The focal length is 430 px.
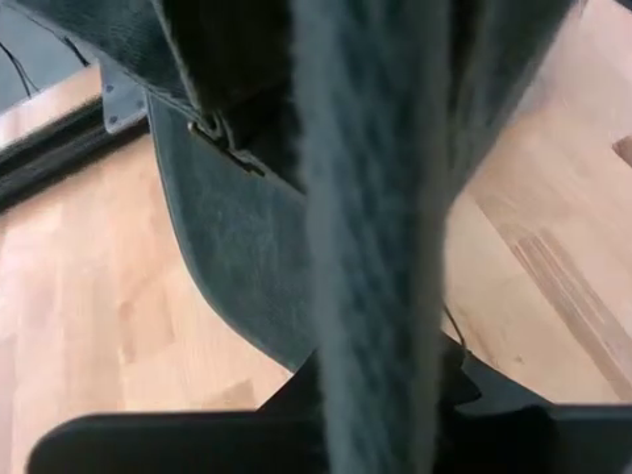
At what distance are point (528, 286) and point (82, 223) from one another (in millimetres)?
384

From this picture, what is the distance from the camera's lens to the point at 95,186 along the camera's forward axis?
427mm

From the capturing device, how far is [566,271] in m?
0.247

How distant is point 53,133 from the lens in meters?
0.469

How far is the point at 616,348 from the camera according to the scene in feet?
0.721

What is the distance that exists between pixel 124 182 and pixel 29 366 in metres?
0.177

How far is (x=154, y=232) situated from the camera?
370 mm

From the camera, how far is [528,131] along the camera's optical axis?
30.1 centimetres

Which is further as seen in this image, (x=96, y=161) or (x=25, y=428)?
(x=96, y=161)

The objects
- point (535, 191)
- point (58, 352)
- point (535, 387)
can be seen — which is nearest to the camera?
point (535, 387)

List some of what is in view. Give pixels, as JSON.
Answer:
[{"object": "small buckle", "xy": [216, 128]}]

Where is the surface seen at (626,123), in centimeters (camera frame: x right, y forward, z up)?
(21.1, 28.0, 7.7)

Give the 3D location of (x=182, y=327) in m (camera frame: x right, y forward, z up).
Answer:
(-0.098, 0.315, -0.066)

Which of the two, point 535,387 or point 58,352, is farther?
point 58,352

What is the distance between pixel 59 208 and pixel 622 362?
475mm

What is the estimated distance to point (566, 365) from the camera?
224 millimetres

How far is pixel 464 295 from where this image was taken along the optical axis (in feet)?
0.853

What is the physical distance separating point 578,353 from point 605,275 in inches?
1.96
